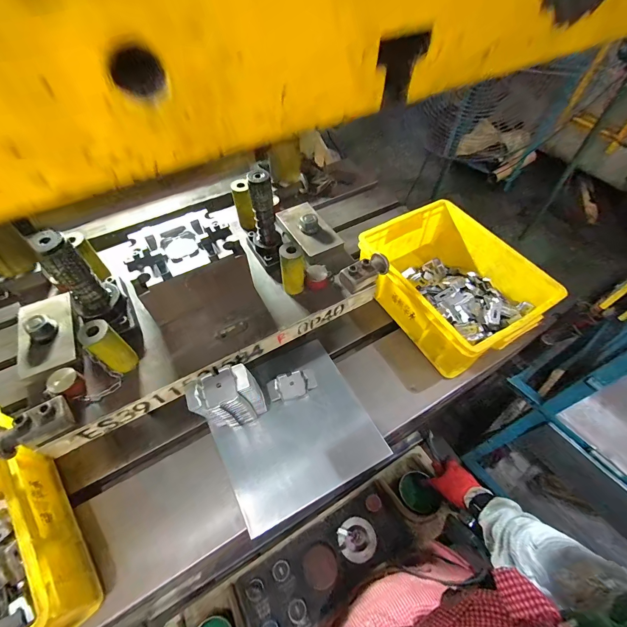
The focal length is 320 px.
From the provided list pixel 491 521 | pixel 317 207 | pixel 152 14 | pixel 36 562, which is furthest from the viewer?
pixel 317 207

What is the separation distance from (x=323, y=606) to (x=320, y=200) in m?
0.96

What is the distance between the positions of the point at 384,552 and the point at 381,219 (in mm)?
842

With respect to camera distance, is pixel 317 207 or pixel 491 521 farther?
pixel 317 207

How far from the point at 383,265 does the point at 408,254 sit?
25.3cm

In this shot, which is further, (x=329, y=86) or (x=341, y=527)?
(x=341, y=527)

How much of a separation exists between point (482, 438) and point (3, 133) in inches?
64.74

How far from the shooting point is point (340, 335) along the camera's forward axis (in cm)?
70.8

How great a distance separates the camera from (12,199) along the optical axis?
14.6cm

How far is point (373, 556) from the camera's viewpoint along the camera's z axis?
1.908 ft

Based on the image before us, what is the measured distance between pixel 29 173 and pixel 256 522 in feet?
1.73

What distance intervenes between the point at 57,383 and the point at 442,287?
73.1 cm

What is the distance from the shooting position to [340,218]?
1000 mm

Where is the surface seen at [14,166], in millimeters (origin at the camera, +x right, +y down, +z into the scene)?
(-129, -63, 139)

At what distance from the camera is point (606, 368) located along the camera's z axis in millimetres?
717

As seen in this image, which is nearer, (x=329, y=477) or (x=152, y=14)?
(x=152, y=14)

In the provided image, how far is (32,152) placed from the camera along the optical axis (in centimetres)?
13.8

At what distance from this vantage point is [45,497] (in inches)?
19.32

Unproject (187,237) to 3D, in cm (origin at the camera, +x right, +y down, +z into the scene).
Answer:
(-21.9, -13.1, 55.7)

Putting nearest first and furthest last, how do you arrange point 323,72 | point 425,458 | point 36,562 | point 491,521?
point 323,72 < point 36,562 < point 491,521 < point 425,458

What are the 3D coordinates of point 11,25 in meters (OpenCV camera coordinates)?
(-0.104, -0.099, 0.110)

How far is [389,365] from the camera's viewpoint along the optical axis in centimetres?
65.9

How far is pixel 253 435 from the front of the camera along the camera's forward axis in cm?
56.9
